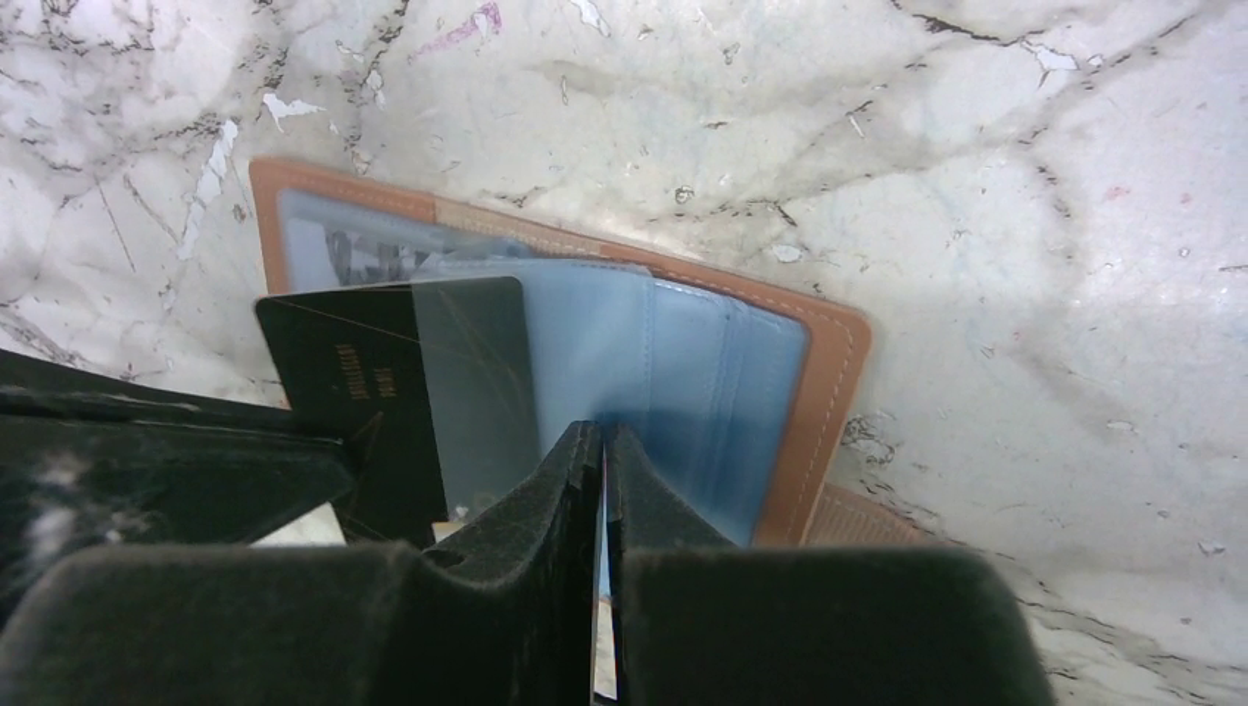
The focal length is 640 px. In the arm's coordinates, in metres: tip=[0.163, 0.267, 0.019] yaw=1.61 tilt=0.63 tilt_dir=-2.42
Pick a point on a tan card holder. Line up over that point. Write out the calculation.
Tan card holder: at (804, 508)
Where the gripper would land: (621, 420)
Error right in the image: about 0.046 m
Error up in the image: about -0.011 m
Image right, in the arm's axes = (cos(yaw), sin(yaw)) = (cos(1.61), sin(1.61)) = (-0.039, 0.999)
Image up, in the arm's axes = (-sin(yaw), cos(yaw)) = (-0.999, -0.039)
Move = error right * image right + error up * image up = 0.046 * (-0.039, 0.999) + (-0.011) * (-0.999, -0.039) = (0.009, 0.046) m
Target = tip + move = (0.163, 0.267) + (0.009, 0.046) = (0.172, 0.313) m
Distance to move = sqrt(0.009^2 + 0.046^2) = 0.047 m
Lined up before moving (within 0.02 m)? 0.047 >= 0.02, so no
